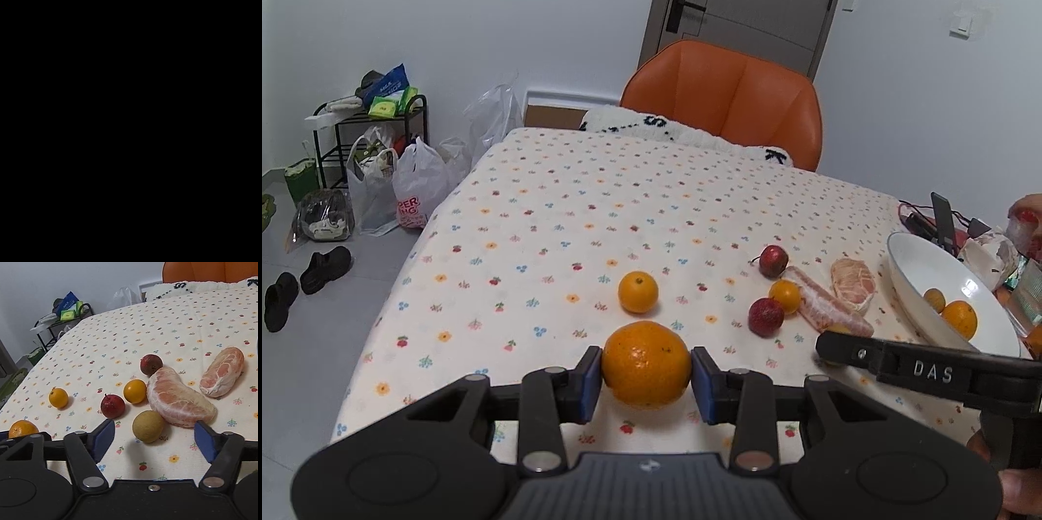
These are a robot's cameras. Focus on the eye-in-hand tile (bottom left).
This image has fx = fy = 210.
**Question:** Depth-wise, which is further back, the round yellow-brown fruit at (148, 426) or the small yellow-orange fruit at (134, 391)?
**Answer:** the small yellow-orange fruit

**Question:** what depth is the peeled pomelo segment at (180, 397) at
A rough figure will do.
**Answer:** approx. 7 inches

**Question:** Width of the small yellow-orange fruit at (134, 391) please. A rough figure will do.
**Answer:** approx. 1 inch

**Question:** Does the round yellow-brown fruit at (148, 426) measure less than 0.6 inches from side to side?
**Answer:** no

